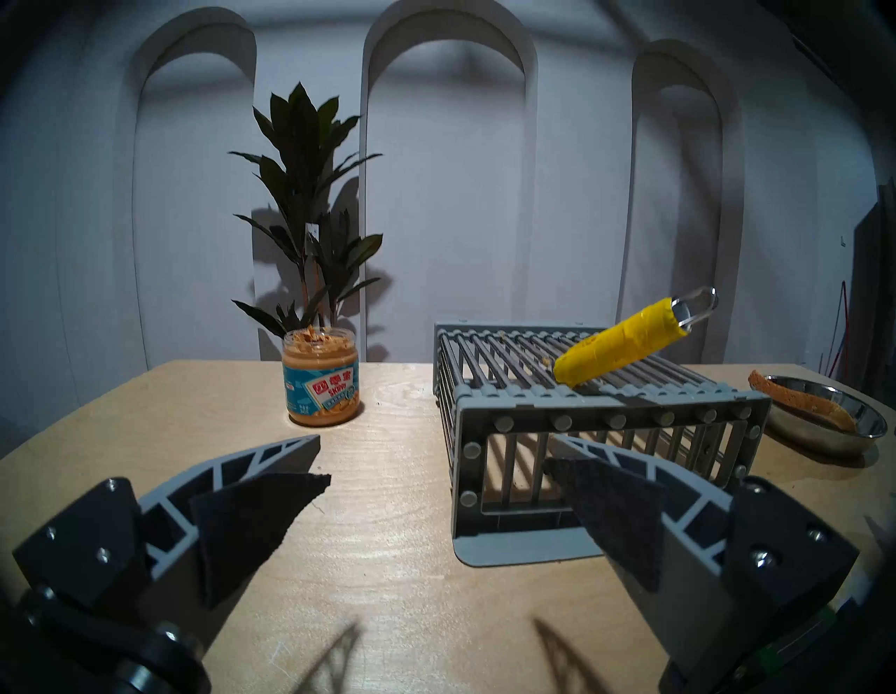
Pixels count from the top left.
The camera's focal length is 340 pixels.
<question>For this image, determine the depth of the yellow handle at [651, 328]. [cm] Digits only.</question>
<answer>16.4</answer>
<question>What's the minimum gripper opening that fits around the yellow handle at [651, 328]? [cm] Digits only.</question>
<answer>2.3</answer>
